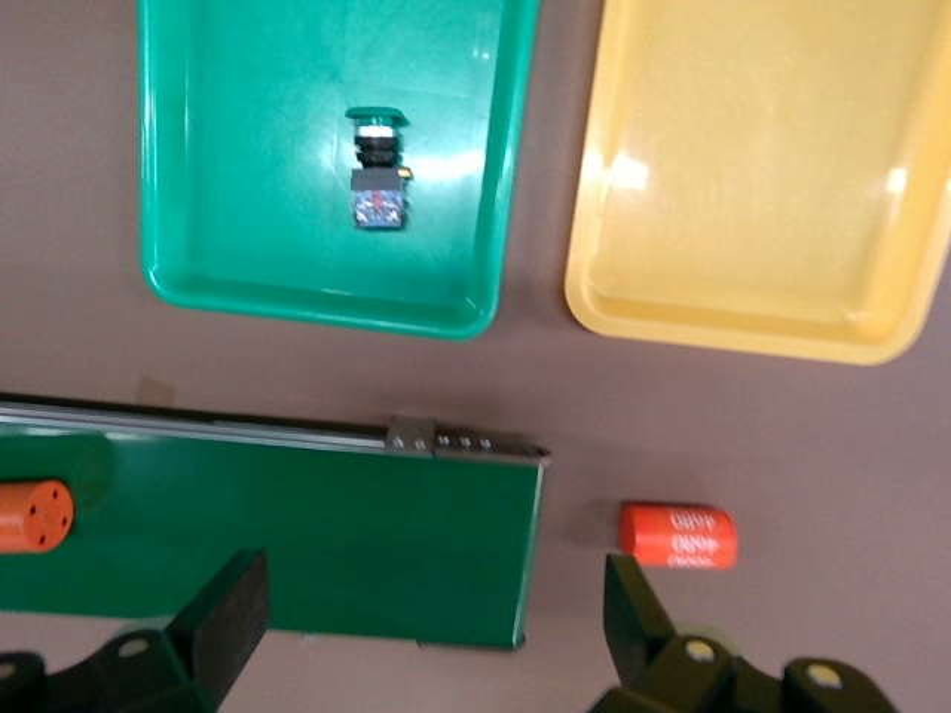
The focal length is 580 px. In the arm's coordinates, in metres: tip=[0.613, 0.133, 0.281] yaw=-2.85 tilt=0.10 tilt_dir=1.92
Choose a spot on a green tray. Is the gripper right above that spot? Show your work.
Green tray: at (253, 82)
Going straight down, the gripper lands at: (459, 357)
Error right in the image ≈ -0.140 m
Error up in the image ≈ 0.199 m
Image right, in the arm's axes = (cos(yaw), sin(yaw)) = (cos(-2.85), sin(-2.85)) = (-0.958, -0.287)
Image up, in the arm's axes = (-sin(yaw), cos(yaw)) = (0.287, -0.958)
Move = error right · image right + error up · image up = -0.140 · (-0.958, -0.287) + 0.199 · (0.287, -0.958) = (0.191, -0.150) m
Target = tip + move = (0.613, 0.133) + (0.191, -0.150) = (0.804, -0.017) m
Length of the move = √(0.191² + (-0.150)²) = 0.243 m
Lined up (within 0.02 m)? 0.243 ≥ 0.02, so no
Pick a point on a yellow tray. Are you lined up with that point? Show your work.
Yellow tray: at (761, 211)
Going straight down, the gripper lands at: (459, 357)
Error right in the image ≈ 0.225 m
Error up in the image ≈ 0.108 m
Image right, in the arm's axes = (cos(yaw), sin(yaw)) = (cos(-2.85), sin(-2.85)) = (-0.958, -0.287)
Image up, in the arm's axes = (-sin(yaw), cos(yaw)) = (0.287, -0.958)
Move = error right · image right + error up · image up = 0.225 · (-0.958, -0.287) + 0.108 · (0.287, -0.958) = (-0.185, -0.168) m
Target = tip + move = (0.613, 0.133) + (-0.185, -0.168) = (0.428, -0.035) m
Length of the move = √((-0.185)² + (-0.168)²) = 0.250 m
Lined up (within 0.02 m)? 0.250 ≥ 0.02, so no
